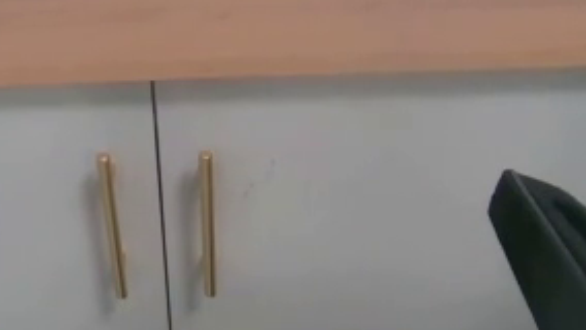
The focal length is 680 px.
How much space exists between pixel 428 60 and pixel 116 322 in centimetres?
37.5

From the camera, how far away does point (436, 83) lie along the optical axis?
1.803ft

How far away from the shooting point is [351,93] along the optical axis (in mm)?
544

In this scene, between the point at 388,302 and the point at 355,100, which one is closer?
the point at 355,100

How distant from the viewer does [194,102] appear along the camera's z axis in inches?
20.71

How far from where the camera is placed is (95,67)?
493 millimetres

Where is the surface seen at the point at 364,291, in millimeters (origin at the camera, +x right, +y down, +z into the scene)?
(68, 124, 661)

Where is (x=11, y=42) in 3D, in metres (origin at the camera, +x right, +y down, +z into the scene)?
(-0.225, -0.099, 0.522)

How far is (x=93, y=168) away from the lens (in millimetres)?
545

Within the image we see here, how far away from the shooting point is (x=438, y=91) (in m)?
0.55

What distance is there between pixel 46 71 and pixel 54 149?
72mm

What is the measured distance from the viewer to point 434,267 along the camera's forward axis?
25.85 inches

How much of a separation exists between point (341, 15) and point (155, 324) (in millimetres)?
339

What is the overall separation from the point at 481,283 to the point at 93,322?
1.254 ft

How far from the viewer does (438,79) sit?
547mm

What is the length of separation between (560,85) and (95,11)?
390mm

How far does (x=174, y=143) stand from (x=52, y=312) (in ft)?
0.74

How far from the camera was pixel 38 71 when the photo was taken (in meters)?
0.49

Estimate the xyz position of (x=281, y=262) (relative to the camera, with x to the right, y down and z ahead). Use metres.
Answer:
(-0.012, 0.092, 0.628)

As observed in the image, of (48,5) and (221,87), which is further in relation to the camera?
(48,5)
